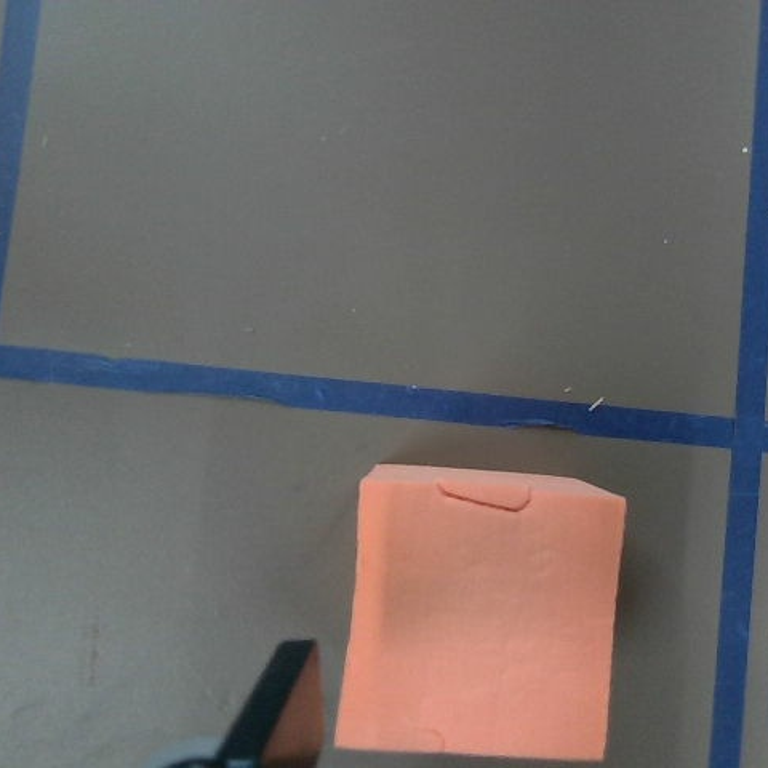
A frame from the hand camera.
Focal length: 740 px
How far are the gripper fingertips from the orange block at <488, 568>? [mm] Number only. 21
